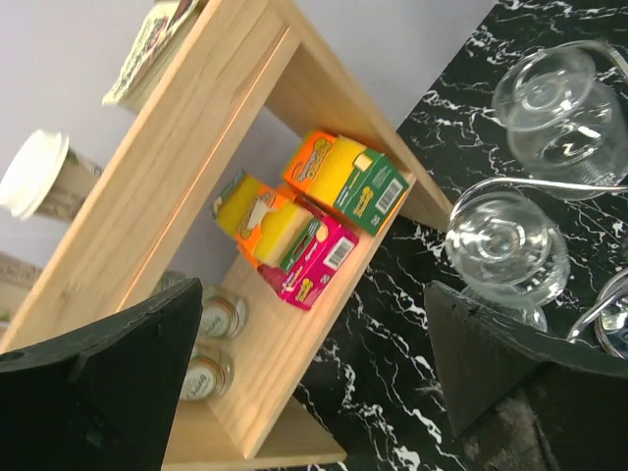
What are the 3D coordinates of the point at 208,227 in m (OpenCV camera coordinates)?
(-0.160, -0.018, 0.574)

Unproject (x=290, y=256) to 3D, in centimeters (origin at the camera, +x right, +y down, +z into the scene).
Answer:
(-2.8, 2.0, 43.3)

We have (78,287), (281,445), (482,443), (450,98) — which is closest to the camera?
(482,443)

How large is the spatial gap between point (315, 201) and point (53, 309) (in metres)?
0.276

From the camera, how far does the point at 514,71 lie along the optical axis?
0.840 ft

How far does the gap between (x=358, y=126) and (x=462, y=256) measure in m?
0.203

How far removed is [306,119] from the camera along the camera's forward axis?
454 mm

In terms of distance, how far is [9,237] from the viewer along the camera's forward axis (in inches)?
19.30

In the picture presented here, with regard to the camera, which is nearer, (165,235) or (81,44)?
(165,235)

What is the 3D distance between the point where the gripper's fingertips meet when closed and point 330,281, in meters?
0.293

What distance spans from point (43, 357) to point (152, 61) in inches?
11.80

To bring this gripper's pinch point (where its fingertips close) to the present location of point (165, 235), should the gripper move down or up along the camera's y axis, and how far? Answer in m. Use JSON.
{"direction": "up", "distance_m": 0.022}

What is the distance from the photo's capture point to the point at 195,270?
577mm

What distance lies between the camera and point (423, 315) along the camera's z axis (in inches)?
23.09

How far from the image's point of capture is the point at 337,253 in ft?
1.394

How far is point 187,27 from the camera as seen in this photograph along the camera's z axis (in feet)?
0.957

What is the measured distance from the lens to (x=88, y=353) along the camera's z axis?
0.075 meters

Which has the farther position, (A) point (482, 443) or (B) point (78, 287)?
(B) point (78, 287)

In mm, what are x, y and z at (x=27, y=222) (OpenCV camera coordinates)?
(-375, -22, 493)

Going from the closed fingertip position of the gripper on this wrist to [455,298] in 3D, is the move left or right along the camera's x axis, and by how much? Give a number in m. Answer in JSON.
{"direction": "right", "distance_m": 0.045}

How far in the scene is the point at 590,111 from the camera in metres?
0.238

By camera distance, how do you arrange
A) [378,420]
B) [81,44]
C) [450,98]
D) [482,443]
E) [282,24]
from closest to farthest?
[482,443]
[282,24]
[81,44]
[378,420]
[450,98]

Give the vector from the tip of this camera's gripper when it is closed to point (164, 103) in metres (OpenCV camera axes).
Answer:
(-0.095, -0.107, 0.096)

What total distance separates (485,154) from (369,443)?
488 millimetres

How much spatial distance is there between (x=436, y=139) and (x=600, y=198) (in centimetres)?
28.1

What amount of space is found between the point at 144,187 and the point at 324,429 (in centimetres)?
50.7

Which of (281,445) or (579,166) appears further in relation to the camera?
(281,445)
